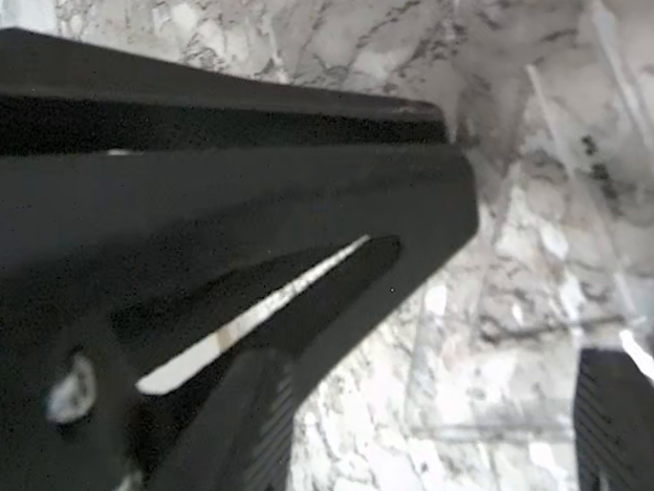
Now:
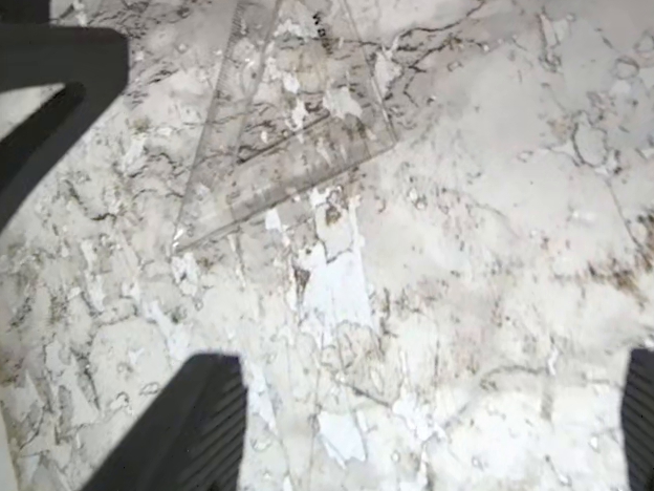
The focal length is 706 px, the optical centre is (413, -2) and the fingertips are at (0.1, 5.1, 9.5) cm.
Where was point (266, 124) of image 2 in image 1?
[519, 294]
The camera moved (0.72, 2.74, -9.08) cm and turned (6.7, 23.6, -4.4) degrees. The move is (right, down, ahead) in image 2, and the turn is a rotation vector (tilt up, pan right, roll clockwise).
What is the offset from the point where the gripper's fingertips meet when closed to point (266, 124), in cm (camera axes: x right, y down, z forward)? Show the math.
In image 1: (519, 294)
Lens distortion: small
With the camera's turn undone = (519, 294) rotated by (-6.7, -23.6, 4.4) degrees = (191, 405)
Shift in y = 405 − 124 = 281 px
Pixels from centre = 405 − (-2) = 407 px
Depth = (focal length × move down − pixels from centre × move ahead) / shift = (706 × 2.74 − 407 × (-9.08)) / 281 = (1934.44 − (-3695.56)) / 281 = 5630 / 281 = 20.0 cm
Right of the camera ≈ -4.2 cm
Down from the camera ≈ 3.3 cm
Offset = (right, down, depth) − fingertips = (-4.2, 3.3, 20.0) − (0.1, 5.1, 9.5) = (-4.3, -1.8, 10.5) cm
Between the fingers? no
